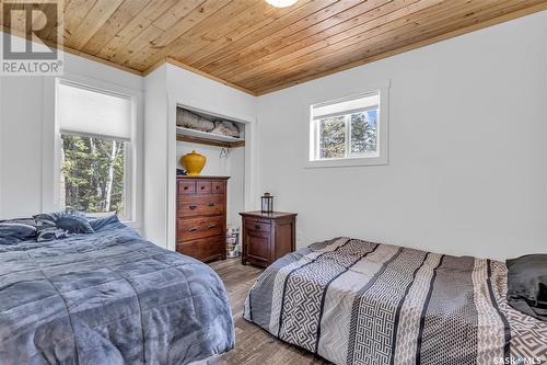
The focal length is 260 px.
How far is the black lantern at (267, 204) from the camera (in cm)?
385.7
